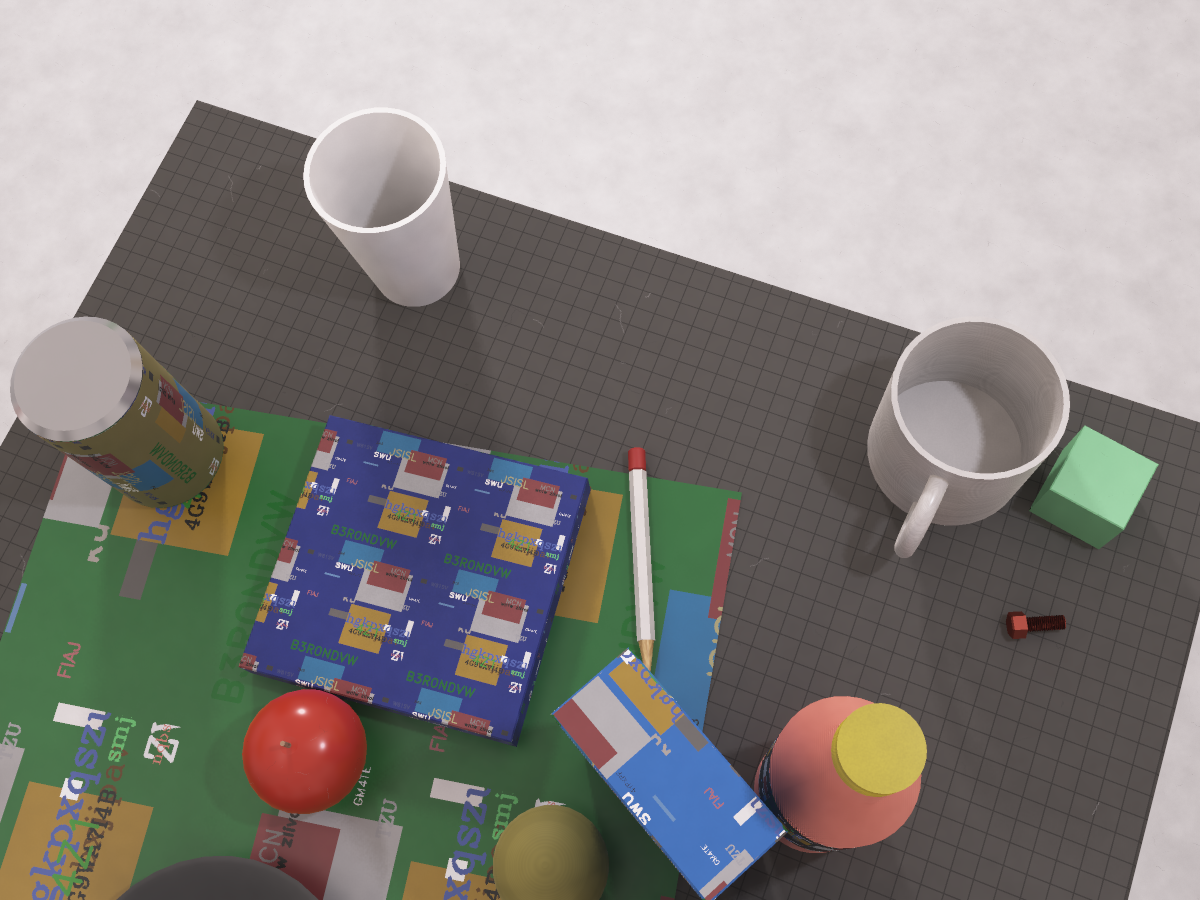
Query: Whats the length of the cup at column 385, row 189
(in centimetres)
Result: 11.5
Query: I need the width of the cup at column 385, row 189. (in centimetres)
Result: 7.2
Query: Not the length, the width: how wide is the can? (in centimetres)
Result: 6.2
Query: Before the grasp: does the block at column 1093, row 487 fit within a 8 centimetres grip aperture? Return a boolean.
Result: True
